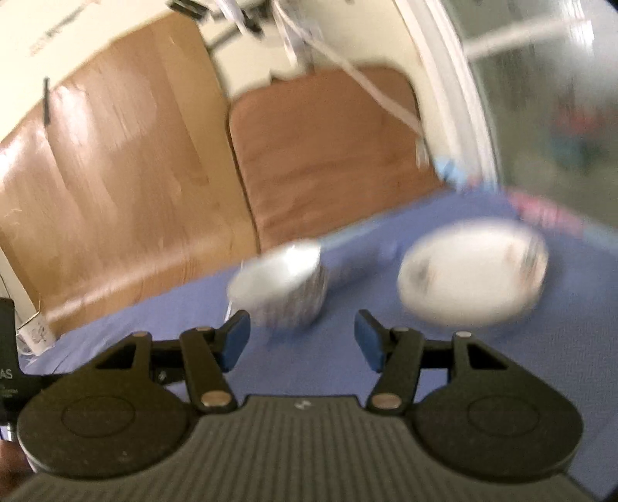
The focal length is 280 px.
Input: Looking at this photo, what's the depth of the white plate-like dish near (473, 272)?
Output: 183mm.
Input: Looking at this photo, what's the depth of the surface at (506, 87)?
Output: 347mm.
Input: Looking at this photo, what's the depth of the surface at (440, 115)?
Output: 509mm.
